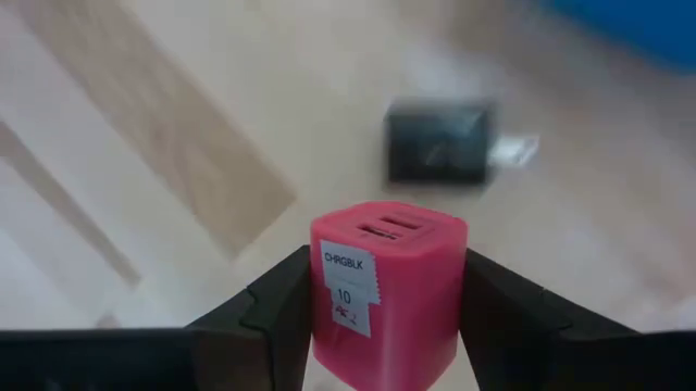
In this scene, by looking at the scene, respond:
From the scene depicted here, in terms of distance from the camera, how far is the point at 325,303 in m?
0.080

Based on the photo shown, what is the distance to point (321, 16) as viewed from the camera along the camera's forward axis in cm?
15.9

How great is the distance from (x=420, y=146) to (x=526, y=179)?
5.9cm

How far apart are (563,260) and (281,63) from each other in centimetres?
15.4

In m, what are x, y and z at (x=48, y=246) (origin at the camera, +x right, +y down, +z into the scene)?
(-0.161, 0.026, 0.188)

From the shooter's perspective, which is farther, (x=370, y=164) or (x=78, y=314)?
(x=78, y=314)

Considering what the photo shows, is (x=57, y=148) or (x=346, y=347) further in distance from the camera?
(x=57, y=148)

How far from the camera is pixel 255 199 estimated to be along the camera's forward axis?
0.558ft

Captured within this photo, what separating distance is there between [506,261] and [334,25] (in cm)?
13.0

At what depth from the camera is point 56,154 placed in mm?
183

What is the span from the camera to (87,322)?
0.618 ft

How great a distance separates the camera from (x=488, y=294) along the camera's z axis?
3.10 inches

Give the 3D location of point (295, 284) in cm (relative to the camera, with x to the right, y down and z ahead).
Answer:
(-1.2, 1.9, 7.7)

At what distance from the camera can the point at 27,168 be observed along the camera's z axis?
18.6 centimetres

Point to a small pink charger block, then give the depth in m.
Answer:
(389, 285), 0.068 m

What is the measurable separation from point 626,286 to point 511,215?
57 millimetres

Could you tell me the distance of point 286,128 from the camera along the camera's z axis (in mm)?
165
